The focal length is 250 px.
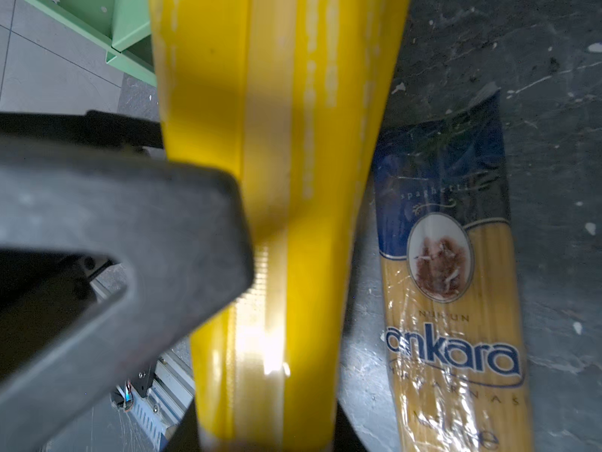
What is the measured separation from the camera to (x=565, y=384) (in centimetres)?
17.8

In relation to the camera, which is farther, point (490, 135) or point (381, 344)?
point (381, 344)

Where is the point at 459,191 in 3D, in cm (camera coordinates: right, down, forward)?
(10.4, -2.1, 18.5)

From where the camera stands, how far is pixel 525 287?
0.622ft

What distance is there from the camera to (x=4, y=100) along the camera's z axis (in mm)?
421

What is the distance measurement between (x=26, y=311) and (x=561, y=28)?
12.46 inches

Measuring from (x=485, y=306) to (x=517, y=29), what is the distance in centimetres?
18.4

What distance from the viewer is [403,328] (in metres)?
0.197

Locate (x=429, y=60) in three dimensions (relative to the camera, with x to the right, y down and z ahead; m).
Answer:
(0.105, -0.130, 0.229)

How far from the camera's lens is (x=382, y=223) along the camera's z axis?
0.214 meters

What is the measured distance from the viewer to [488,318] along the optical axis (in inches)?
6.81

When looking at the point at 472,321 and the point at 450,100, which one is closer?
the point at 472,321

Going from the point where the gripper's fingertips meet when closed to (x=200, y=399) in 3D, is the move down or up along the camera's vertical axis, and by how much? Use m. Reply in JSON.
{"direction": "up", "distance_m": 0.017}

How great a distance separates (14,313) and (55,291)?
14mm

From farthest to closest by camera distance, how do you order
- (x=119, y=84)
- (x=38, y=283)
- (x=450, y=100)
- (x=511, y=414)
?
(x=119, y=84) → (x=450, y=100) → (x=511, y=414) → (x=38, y=283)

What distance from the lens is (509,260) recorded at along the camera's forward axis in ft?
0.576

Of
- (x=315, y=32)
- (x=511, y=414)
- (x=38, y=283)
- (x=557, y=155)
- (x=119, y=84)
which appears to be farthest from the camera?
(x=119, y=84)

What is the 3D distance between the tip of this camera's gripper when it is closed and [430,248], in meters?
0.146

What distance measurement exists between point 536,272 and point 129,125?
25.1 centimetres

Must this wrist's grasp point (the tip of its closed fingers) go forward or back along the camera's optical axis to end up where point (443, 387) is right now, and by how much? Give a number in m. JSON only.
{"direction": "forward", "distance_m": 0.086}

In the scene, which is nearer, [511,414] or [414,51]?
[511,414]

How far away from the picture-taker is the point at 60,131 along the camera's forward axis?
0.084 meters

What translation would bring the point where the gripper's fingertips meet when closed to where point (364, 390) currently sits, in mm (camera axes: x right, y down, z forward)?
(67, 83, 136)

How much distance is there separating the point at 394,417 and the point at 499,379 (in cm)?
8.6

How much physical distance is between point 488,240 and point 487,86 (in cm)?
11.2

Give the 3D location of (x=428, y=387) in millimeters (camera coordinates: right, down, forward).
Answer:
(84, 102, 183)

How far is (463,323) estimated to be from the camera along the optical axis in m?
0.176
